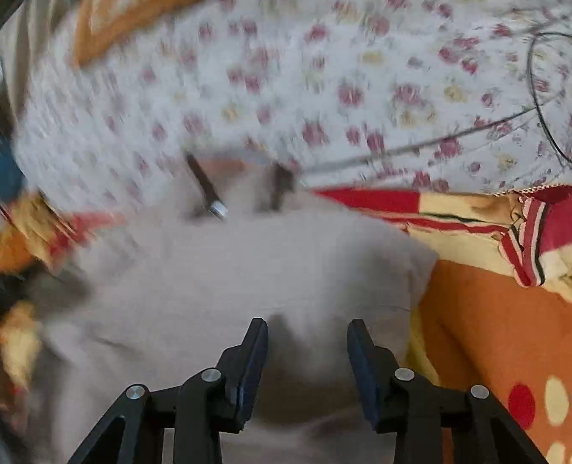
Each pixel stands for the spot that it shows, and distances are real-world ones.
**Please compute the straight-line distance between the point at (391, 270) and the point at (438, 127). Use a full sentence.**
Between the point at (391, 270) and the point at (438, 127), the distance is 18.1 cm.

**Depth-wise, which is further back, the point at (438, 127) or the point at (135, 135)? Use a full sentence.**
Between the point at (438, 127) and the point at (135, 135), the greater distance from the camera belongs to the point at (135, 135).

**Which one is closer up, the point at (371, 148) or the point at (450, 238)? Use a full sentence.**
When the point at (371, 148) and the point at (450, 238) are compared by distance to the camera, the closer is the point at (450, 238).

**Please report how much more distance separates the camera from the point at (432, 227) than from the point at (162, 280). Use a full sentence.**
The camera's distance to the point at (432, 227) is greater than its distance to the point at (162, 280) by 4.6 cm.

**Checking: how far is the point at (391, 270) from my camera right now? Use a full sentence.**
Measured from the camera, the point at (391, 270) is 15.8 cm away.

